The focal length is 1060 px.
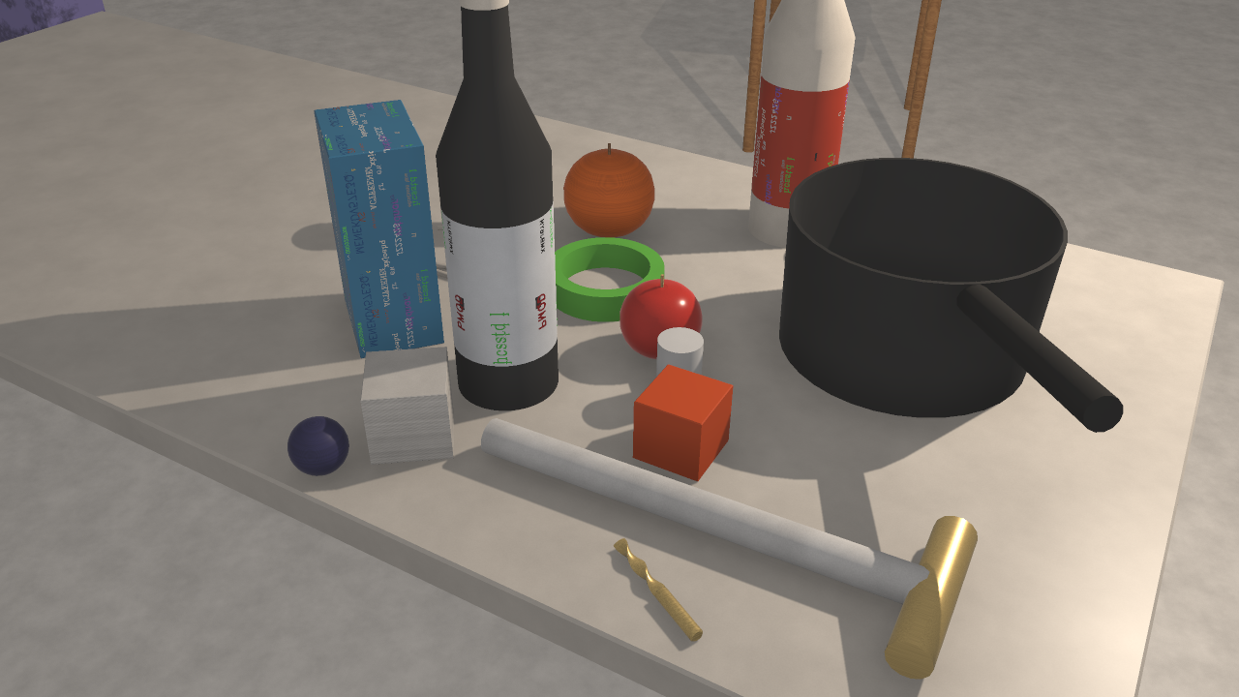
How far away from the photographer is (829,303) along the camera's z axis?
0.756 meters

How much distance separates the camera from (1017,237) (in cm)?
83.7

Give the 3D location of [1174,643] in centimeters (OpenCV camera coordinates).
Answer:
(71.6, 38.0, 136.8)

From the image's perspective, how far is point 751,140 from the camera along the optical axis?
2590mm

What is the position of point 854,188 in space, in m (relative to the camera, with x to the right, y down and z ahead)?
(0.193, -0.132, 0.872)

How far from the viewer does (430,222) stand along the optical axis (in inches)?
30.80

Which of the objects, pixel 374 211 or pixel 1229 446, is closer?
pixel 374 211

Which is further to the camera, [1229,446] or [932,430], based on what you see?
[1229,446]

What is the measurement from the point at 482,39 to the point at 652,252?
0.317 m

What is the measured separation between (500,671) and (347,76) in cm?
76.6

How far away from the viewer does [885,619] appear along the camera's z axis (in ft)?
2.021

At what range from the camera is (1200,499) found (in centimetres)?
159.3

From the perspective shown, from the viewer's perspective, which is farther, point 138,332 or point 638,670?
point 138,332

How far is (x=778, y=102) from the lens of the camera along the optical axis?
90.6 cm

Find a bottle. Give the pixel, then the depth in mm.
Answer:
(498, 225), 687 mm

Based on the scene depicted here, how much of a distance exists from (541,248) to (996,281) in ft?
0.999

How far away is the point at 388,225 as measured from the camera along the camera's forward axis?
2.533 ft

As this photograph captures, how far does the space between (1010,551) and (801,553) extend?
5.42 inches
